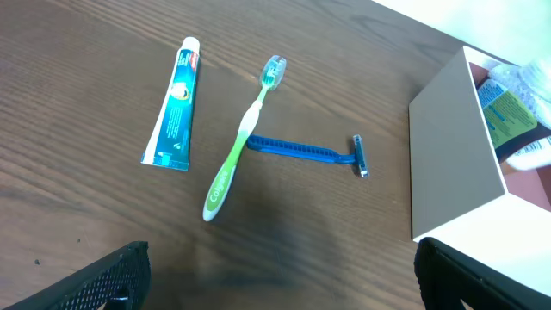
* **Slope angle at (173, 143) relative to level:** 13°
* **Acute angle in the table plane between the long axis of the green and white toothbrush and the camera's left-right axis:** 73°
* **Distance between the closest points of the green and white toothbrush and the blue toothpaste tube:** 2.3 cm
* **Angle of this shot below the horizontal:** 53°
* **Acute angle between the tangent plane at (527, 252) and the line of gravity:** 1°
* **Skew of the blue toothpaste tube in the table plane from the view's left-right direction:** 85°
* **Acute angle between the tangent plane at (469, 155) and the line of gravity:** 4°
